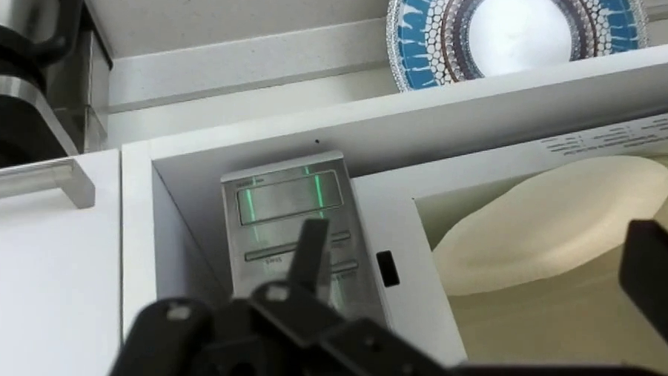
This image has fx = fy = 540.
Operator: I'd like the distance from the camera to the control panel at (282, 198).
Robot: Around 37.3 cm
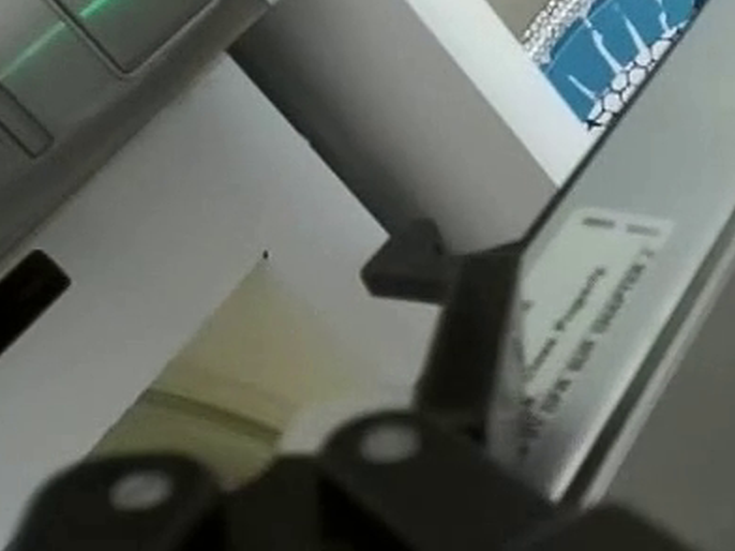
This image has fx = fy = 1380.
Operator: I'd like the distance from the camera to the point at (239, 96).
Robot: Around 34.4 cm
